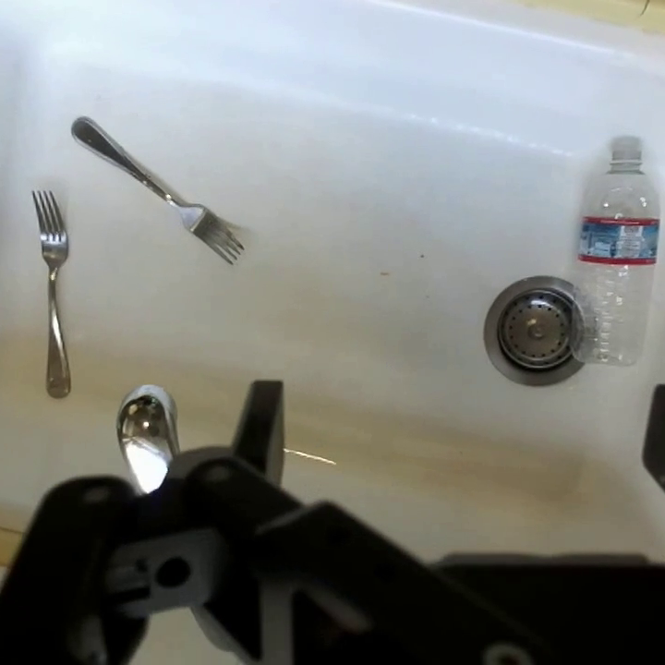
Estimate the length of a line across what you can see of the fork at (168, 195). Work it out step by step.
True span ≈ 20.9 cm
Endpoints: (75, 121), (241, 253)
Span in pixels = √((241 - 75)² + (253 - 121)²) = 212 px
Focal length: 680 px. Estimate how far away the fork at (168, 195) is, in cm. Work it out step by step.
Distance from the camera = focal length · true span / span in pixels = 680 · 20.9 / 212 = 67.0 cm
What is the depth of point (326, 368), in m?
0.710
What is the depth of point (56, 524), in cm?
10.0
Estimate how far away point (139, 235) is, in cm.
69.1
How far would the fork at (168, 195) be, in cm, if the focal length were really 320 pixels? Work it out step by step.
Distance from the camera = focal length · true span / span in pixels = 320 · 20.9 / 212 = 31.5 cm
